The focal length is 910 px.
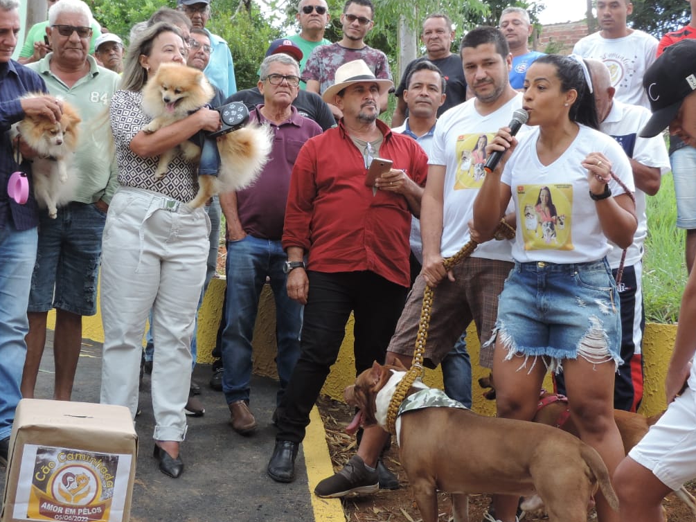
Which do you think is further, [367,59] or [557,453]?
[367,59]

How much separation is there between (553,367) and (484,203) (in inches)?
33.0

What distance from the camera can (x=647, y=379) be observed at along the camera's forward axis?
5871 millimetres

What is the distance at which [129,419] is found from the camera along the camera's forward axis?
162 inches

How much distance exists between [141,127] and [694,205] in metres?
3.82

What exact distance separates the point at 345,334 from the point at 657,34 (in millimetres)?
25840

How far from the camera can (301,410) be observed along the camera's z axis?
206 inches

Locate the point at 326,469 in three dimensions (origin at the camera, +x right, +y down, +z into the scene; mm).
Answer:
(-129, 1226, 5408)

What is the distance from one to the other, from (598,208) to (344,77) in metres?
1.97

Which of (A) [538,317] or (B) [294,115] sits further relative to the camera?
(B) [294,115]

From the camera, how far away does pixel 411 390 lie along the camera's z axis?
14.9ft

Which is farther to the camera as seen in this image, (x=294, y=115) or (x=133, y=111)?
(x=294, y=115)

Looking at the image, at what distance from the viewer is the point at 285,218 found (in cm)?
550

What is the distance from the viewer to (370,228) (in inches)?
206

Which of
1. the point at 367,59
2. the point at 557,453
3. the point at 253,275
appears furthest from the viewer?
the point at 367,59

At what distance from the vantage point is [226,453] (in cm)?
542

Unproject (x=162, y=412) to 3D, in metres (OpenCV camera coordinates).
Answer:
(-1.03, 0.84, 5.04)

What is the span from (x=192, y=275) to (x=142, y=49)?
1336mm

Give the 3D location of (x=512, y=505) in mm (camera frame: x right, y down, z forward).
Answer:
(797, 1182, 4518)

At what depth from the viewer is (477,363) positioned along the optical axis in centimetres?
623

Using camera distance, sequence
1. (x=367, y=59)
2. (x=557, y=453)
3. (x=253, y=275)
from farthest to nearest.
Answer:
(x=367, y=59) → (x=253, y=275) → (x=557, y=453)

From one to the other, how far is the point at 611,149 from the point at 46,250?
3.18 m

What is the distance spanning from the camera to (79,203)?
206 inches
